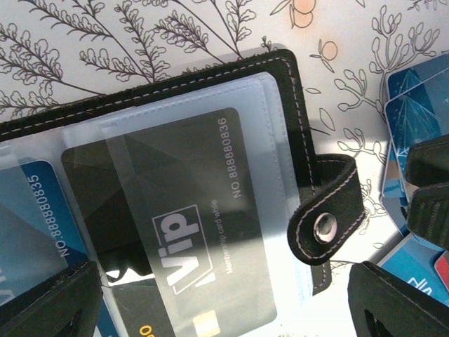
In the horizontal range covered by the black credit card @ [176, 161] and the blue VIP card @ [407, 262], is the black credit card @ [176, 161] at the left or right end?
Left.

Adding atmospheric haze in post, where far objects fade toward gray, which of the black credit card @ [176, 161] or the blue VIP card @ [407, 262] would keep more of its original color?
The black credit card.

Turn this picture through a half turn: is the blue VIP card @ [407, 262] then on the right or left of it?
Left.

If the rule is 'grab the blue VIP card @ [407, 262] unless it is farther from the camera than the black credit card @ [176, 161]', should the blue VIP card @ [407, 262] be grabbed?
No.

